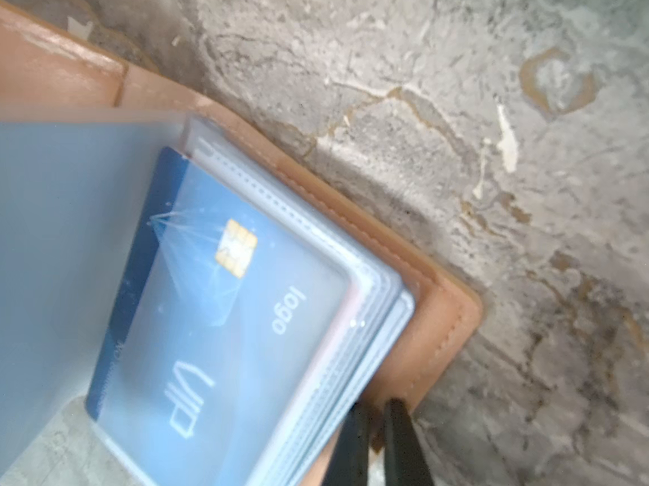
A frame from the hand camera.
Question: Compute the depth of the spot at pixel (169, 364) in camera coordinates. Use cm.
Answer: 11.0

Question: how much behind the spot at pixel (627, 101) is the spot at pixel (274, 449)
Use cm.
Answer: 3.8

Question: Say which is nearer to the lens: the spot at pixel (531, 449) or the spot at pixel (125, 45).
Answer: spot at pixel (531, 449)

